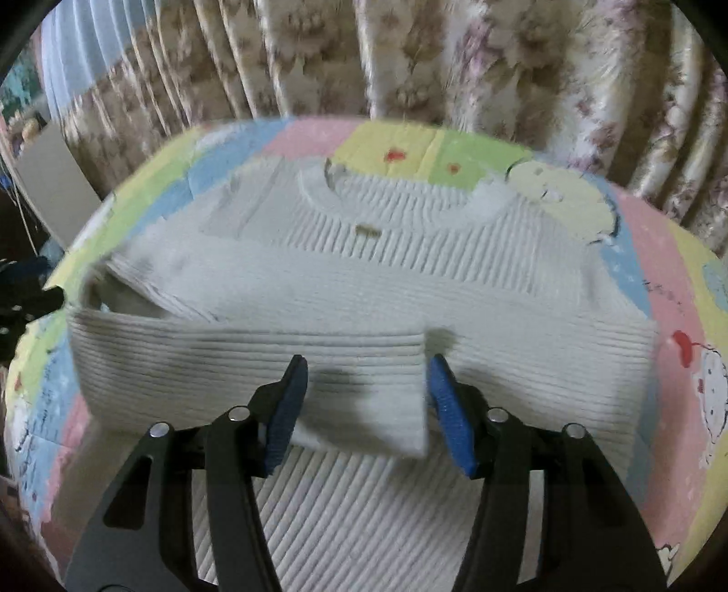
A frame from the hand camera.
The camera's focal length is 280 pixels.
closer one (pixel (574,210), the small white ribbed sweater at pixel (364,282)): small white ribbed sweater at pixel (364,282)
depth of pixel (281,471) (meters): 0.115
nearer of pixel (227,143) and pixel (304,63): pixel (227,143)
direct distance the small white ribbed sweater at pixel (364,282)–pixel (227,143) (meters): 0.362
